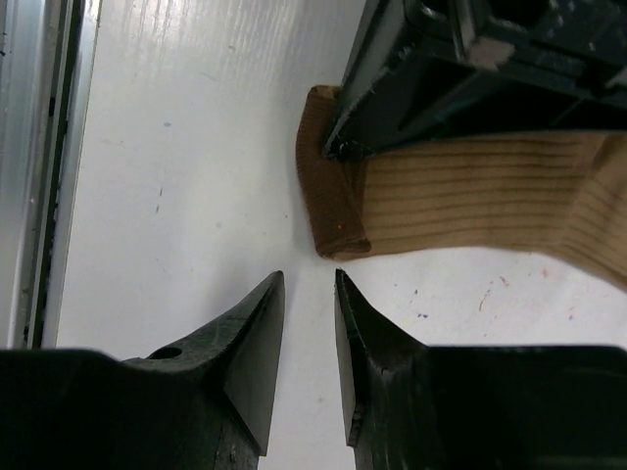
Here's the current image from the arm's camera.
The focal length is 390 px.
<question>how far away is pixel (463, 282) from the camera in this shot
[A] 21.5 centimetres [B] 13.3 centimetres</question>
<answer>[A]</answer>
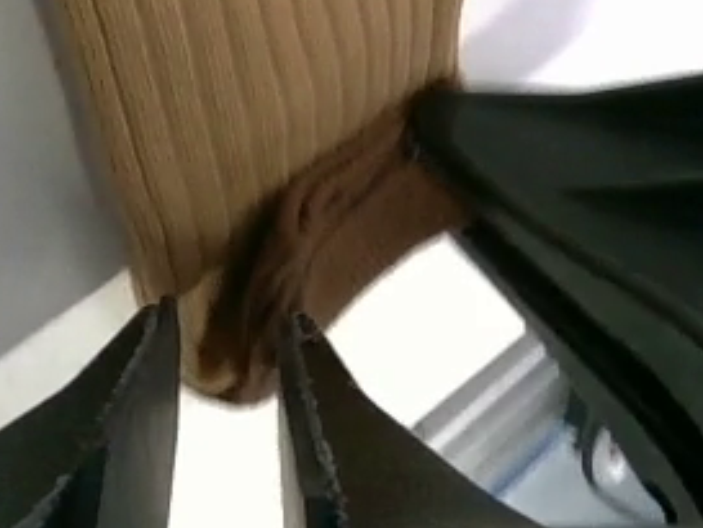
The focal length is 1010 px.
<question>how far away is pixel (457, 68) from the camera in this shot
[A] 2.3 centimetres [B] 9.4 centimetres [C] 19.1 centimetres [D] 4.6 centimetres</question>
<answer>[C]</answer>
